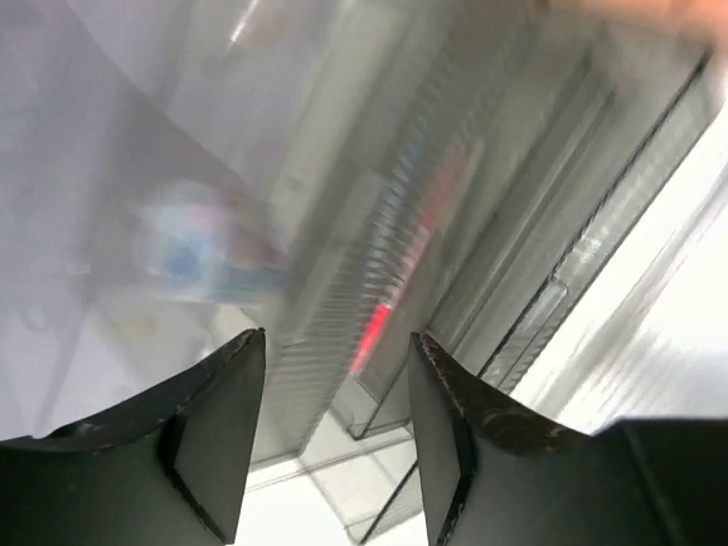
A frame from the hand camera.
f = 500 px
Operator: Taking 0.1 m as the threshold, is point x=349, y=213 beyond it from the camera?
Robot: Yes.
